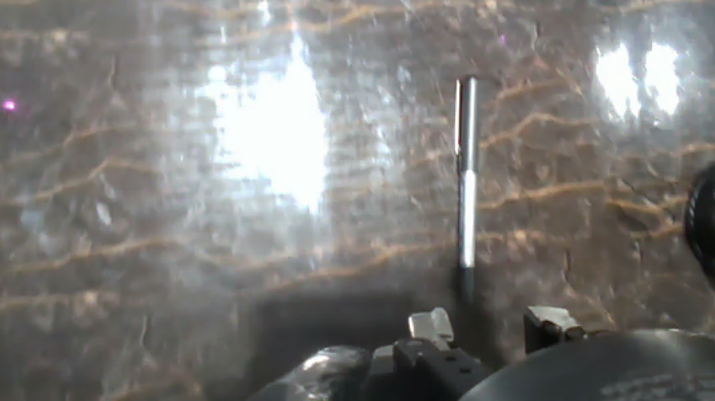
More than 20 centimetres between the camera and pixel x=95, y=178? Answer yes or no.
Yes
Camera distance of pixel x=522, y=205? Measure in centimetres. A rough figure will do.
38 centimetres or so.
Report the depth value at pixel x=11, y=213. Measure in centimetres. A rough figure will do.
Estimated at 35 centimetres.
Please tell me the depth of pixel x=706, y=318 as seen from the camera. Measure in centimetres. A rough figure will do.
I'd estimate 40 centimetres.
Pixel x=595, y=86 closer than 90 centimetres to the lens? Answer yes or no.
Yes
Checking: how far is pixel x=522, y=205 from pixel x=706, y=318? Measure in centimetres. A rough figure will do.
I get 15 centimetres.
